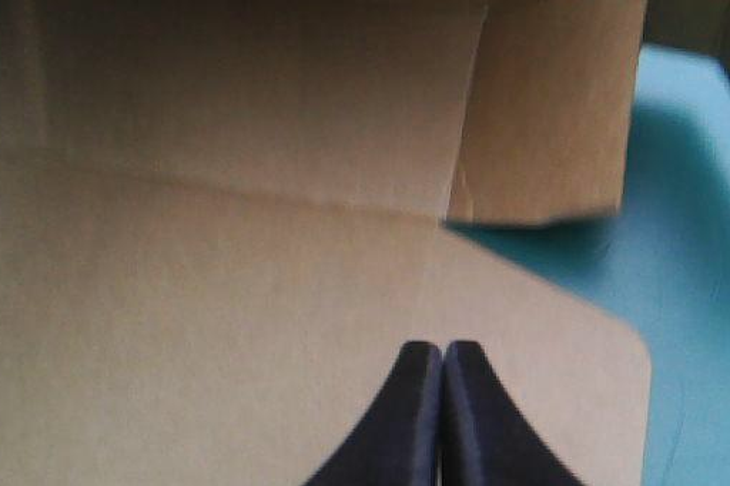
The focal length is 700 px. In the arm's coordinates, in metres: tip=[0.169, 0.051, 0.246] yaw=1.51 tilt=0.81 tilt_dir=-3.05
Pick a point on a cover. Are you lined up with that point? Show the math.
Cover: at (549, 368)
Going straight down, the gripper lands at: (496, 469)
Error right in the picture ≈ 0.022 m
Error up in the picture ≈ 0.037 m
Picture right, in the arm's axes = (cos(yaw), sin(yaw)) = (cos(1.51), sin(1.51)) = (0.061, 0.998)
Picture up, in the arm's axes = (-sin(yaw), cos(yaw)) = (-0.998, 0.061)
Move = error right * picture right + error up * picture up = 0.022 * (0.061, 0.998) + 0.037 * (-0.998, 0.061) = (-0.036, 0.024) m
New position = tip + move = (0.169, 0.051) + (-0.036, 0.024) = (0.133, 0.075) m
Distance to move = sqrt((-0.036)^2 + 0.024^2) = 0.043 m
Lined up (within 0.02 m)? 0.043 >= 0.02, so no
